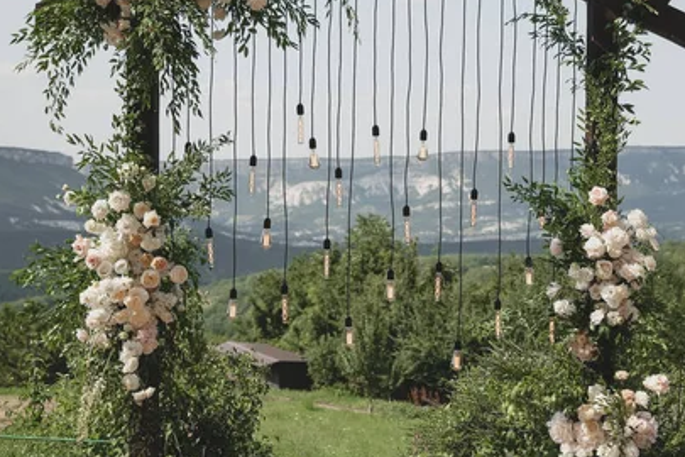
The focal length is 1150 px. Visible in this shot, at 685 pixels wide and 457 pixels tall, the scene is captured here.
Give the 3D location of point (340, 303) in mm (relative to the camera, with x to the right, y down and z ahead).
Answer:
(-41, 1930, 29562)

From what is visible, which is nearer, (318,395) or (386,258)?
(318,395)

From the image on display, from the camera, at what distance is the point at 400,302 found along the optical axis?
22.9 meters

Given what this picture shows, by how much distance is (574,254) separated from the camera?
7454 millimetres

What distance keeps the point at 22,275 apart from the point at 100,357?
0.76 meters

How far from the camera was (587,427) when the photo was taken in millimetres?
7012

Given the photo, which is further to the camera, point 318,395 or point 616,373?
point 318,395

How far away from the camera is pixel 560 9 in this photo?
785cm

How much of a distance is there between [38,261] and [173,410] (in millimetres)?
1293

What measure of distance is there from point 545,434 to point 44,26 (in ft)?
13.6

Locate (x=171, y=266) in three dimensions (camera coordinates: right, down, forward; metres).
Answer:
(-1.05, 0.23, 7.08)

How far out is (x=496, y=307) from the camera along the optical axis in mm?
7874

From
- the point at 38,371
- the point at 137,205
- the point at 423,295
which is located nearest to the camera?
the point at 137,205

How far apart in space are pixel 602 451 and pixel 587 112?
227 cm

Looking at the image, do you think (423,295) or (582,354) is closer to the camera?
(582,354)

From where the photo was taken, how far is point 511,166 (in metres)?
7.60

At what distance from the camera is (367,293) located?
2350cm

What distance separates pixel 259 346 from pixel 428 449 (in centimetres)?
2166

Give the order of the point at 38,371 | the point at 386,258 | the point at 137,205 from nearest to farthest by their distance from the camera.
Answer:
the point at 137,205, the point at 38,371, the point at 386,258

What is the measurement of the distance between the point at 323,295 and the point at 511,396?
25.2 meters

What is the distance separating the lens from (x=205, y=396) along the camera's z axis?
8021 mm

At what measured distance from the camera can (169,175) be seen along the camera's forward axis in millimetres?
7178

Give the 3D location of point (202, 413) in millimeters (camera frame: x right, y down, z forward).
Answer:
(-959, 1266, 7922)
